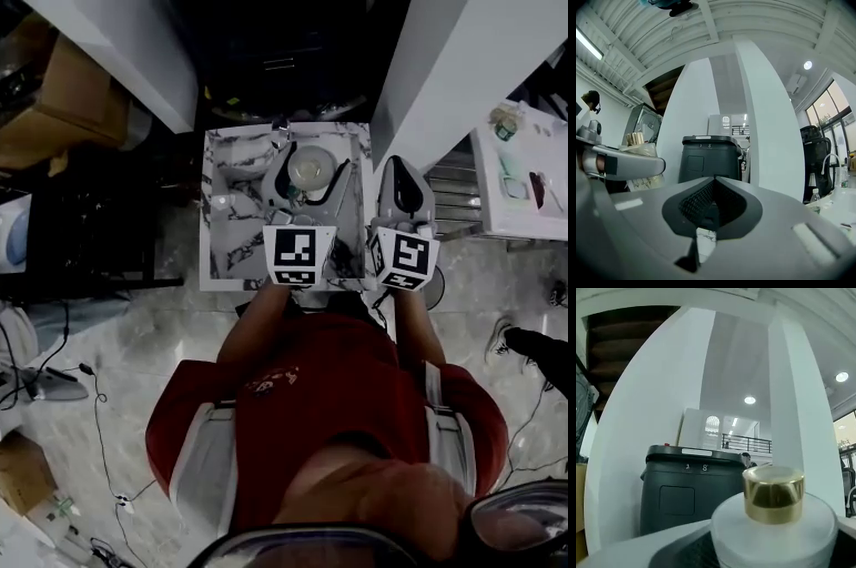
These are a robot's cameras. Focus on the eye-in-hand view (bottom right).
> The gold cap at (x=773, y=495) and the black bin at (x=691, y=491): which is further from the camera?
Probably the black bin.
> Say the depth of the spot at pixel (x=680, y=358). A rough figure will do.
About 139 cm from the camera.
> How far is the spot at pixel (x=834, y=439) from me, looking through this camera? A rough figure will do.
I'd estimate 38 cm.
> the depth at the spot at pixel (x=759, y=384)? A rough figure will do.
Roughly 546 cm from the viewpoint.
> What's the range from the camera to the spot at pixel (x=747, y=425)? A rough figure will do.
Around 689 cm.
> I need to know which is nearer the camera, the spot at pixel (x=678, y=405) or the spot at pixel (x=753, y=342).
The spot at pixel (x=678, y=405), it seems.
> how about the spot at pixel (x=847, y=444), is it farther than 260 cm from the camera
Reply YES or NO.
YES
